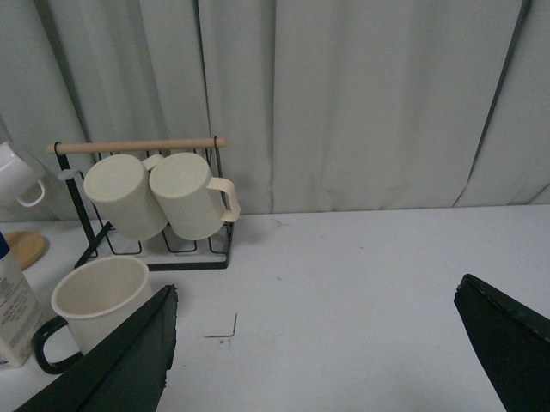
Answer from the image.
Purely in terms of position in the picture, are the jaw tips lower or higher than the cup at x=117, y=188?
lower
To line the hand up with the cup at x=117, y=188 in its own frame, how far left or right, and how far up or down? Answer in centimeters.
left: 20.0, then down: 11.4
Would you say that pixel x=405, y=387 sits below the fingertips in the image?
yes
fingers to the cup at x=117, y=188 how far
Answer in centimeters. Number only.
37.3
